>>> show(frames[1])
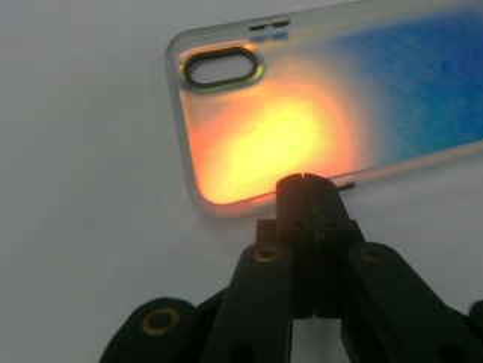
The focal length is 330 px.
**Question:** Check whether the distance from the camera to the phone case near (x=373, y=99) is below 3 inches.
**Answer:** No

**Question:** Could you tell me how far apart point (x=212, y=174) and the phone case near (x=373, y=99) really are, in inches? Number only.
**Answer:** 2.4

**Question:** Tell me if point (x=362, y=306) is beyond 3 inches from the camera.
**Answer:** No

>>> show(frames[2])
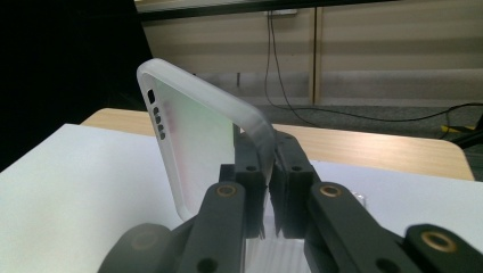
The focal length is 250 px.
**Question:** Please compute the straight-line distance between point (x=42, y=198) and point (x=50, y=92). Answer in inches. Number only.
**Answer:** 32.7

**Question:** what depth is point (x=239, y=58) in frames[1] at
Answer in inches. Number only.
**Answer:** 5.2

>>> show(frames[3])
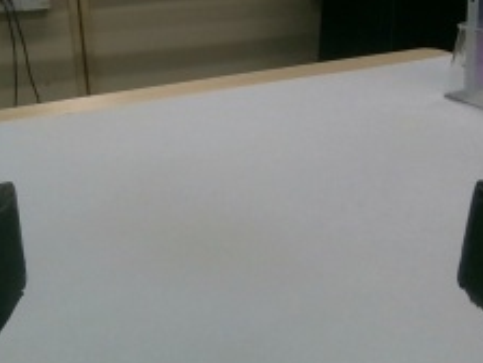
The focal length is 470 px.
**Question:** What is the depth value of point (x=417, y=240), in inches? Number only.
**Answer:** 11.1

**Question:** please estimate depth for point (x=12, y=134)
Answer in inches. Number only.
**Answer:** 14.9

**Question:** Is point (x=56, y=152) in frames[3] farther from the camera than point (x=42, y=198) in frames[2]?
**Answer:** No

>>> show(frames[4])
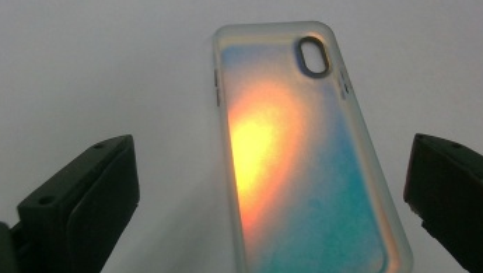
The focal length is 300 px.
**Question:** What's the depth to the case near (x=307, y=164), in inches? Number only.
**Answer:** 6.1

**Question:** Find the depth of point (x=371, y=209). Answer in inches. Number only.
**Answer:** 5.8

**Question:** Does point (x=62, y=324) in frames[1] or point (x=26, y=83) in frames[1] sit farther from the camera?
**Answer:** point (x=26, y=83) in frames[1]

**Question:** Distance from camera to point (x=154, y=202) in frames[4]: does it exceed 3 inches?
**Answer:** Yes

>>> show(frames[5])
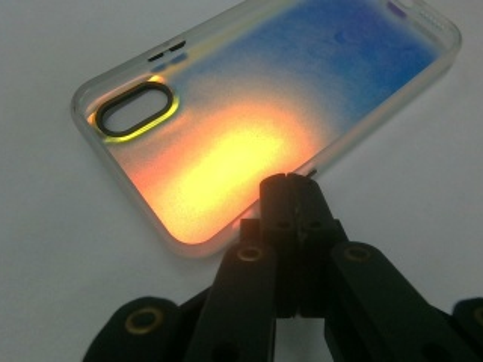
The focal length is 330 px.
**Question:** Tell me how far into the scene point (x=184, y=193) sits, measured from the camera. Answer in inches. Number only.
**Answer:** 4.6

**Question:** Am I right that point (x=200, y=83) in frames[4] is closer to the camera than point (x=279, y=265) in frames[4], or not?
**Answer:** No

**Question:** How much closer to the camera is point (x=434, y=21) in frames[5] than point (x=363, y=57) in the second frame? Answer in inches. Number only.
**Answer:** 46.2

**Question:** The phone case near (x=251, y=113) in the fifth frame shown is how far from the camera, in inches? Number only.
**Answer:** 5.1

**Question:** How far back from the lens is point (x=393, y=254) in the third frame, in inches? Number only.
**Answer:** 10.6

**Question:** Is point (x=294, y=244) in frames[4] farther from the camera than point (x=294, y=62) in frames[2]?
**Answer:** No

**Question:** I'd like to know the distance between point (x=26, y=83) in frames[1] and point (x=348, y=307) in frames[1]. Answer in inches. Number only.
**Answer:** 5.8

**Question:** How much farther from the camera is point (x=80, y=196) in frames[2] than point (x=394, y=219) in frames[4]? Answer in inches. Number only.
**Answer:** 10.3

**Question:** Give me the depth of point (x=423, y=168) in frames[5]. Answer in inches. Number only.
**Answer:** 4.8

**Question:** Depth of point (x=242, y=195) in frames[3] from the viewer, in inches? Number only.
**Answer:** 12.4

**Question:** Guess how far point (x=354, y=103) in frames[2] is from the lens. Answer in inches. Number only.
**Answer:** 63.0

